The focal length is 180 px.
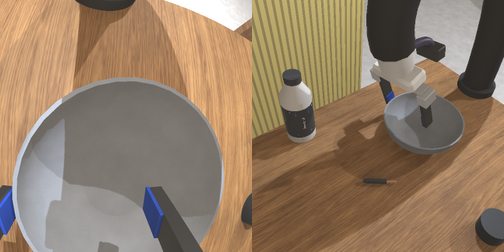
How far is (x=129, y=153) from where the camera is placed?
0.157m

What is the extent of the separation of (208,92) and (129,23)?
0.124 meters

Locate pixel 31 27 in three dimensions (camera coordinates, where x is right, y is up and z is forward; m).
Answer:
(-0.096, 0.105, 0.147)

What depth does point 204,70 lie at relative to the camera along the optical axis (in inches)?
7.93

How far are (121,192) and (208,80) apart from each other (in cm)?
16.5

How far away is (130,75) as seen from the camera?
6.74 inches

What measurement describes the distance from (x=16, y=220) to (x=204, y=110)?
8.98 inches

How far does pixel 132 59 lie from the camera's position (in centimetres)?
17.4

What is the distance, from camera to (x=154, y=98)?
134 mm

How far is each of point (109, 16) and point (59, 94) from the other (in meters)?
0.109

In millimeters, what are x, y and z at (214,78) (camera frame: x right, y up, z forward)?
(116, 59, 205)

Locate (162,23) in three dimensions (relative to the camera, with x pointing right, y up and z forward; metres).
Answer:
(0.049, 0.127, 0.193)

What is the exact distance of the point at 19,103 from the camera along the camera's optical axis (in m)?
0.138

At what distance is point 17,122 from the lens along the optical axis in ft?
0.445

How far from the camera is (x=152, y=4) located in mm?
194

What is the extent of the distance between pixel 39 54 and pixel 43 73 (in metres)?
0.021

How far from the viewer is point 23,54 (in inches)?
5.62
